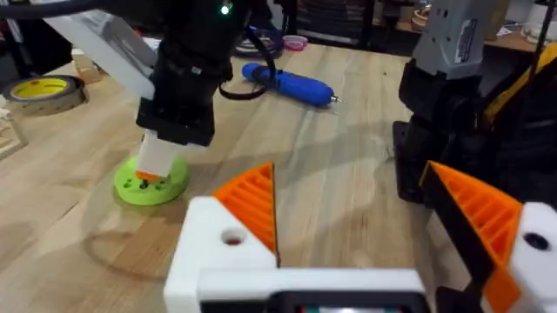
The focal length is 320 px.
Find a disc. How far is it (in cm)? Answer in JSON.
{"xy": [149, 186], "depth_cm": 37.8}
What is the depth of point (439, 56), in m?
0.357
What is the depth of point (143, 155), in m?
0.294
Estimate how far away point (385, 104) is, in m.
0.635
